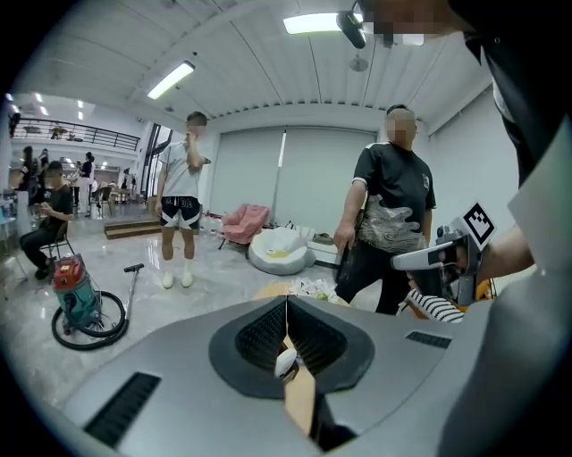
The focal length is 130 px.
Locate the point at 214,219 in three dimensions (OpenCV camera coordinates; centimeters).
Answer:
(-148.0, -25.7, 263.5)

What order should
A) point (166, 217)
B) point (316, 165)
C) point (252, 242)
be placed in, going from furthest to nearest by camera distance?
point (316, 165)
point (252, 242)
point (166, 217)

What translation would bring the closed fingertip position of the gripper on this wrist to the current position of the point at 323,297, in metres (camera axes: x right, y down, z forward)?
(0.129, 0.187, 0.344)

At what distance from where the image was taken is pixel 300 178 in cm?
241.9

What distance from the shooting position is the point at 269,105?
82.07 inches

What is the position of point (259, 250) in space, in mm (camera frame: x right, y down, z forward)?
(-365, 271, 1907)

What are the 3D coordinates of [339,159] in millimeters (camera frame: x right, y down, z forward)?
(963, -1293, 2168)

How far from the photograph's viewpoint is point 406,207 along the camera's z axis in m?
0.535

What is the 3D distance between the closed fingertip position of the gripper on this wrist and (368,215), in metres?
0.764

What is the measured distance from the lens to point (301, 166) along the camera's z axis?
2.384m

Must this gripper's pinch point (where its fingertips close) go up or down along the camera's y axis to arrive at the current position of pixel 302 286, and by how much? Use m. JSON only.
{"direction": "down", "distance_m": 0.151}

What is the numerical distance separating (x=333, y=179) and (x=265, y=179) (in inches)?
51.42

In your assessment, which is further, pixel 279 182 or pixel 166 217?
pixel 279 182

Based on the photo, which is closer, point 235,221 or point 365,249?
point 365,249

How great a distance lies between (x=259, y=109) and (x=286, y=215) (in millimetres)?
2260

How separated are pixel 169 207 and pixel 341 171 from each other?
2.493m

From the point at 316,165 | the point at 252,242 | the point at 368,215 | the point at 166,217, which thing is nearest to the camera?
the point at 368,215

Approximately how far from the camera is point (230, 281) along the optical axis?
1432mm

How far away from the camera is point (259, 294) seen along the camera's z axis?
25.88 inches

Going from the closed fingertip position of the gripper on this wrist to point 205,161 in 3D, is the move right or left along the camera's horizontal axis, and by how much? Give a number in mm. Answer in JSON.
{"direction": "left", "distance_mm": 747}

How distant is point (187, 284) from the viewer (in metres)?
1.138

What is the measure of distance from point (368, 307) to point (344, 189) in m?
1.850

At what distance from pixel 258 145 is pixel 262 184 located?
2.861 ft

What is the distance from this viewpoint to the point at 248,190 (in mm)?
2747

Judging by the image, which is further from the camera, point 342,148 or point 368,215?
point 342,148

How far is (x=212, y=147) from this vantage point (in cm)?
266.8

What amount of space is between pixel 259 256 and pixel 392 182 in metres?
1.624
